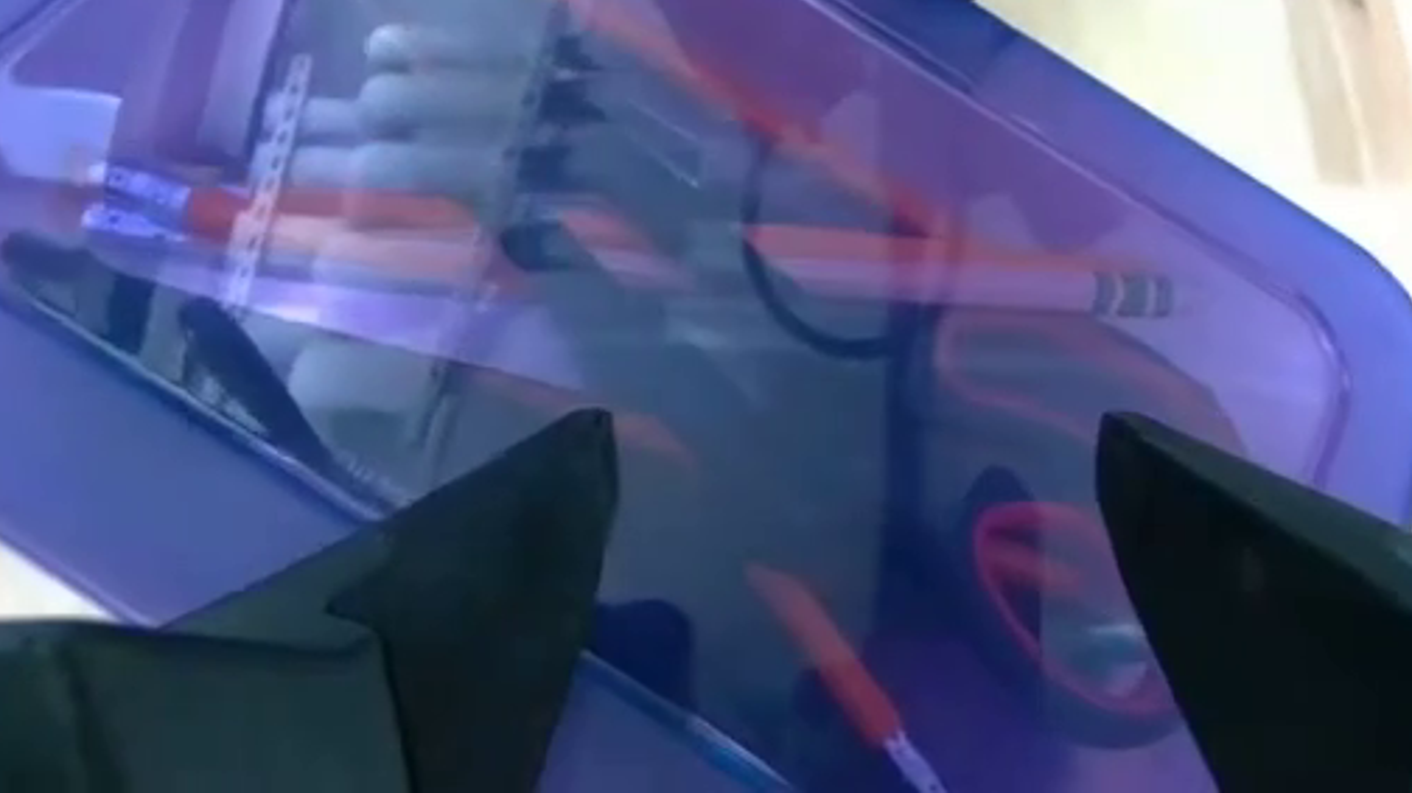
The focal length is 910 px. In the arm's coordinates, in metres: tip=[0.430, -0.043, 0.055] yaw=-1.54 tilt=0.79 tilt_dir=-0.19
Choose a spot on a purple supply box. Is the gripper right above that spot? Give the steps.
Purple supply box: at (455, 133)
Where the gripper would land: (792, 511)
Gap right in the picture ≈ -0.058 m
Gap up in the picture ≈ 0.062 m
Picture right, in the arm's axes = (cos(yaw), sin(yaw)) = (cos(-1.54), sin(-1.54)) = (0.031, -1.000)
Picture up, in the arm's axes = (-sin(yaw), cos(yaw)) = (1.000, 0.031)
Move = gap right × picture right + gap up × picture up = -0.058 × (0.031, -1.000) + 0.062 × (1.000, 0.031) = (0.060, 0.060) m
Target = tip + move = (0.430, -0.043) + (0.060, 0.060) = (0.490, 0.017) m
Length of the move = √(0.060² + 0.060²) = 0.085 m
Lined up (within 0.02 m)? 0.085 ≥ 0.02, so no
